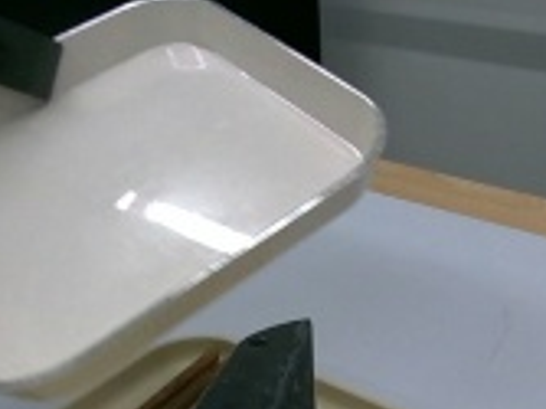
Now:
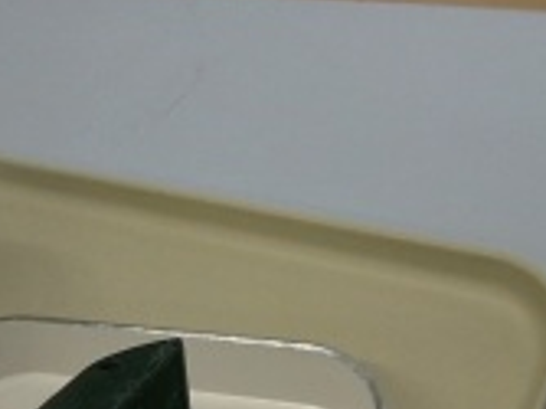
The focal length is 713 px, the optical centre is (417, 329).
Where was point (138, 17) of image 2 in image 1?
[425, 237]
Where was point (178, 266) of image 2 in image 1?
out of view
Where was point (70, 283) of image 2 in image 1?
out of view
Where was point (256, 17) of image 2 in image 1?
[543, 261]
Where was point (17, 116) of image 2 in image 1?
[340, 332]
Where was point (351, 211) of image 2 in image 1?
out of view
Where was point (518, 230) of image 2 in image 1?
out of view
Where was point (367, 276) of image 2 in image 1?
out of view
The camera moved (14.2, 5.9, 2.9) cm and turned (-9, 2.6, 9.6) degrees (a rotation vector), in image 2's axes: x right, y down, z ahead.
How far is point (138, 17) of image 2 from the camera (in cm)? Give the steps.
Same point in image 1: (425, 237)
Lens distortion: small
With the camera's turn undone = (425, 237) rotated by (9, -2.6, -9.6) degrees = (367, 123)
Shift in x = 367 - 138 = 229 px
Pixels from centre = 367 - 417 = -50 px
Depth = (focal length × move right - pixels from centre × move ahead) / shift = (713 × 14.2 - (-50) × 2.9) / 229 = (10124.6 - (-145)) / 229 = 10269.6 / 229 = 44.8 cm
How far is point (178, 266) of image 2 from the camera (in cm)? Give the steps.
Same point in image 1: out of view, so can't triangulate
Depth by eye ≈ 25.7 cm
